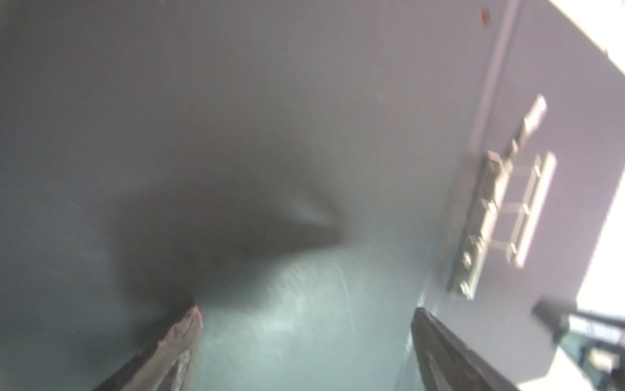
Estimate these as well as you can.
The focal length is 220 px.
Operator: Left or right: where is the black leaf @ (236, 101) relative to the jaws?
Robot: It's left for the black leaf @ (236, 101).
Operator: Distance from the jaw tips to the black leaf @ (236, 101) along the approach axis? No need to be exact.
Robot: Around 3 centimeters to go.
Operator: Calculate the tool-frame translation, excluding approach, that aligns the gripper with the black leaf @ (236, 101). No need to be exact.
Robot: Move 3 centimeters left and 8 centimeters up.
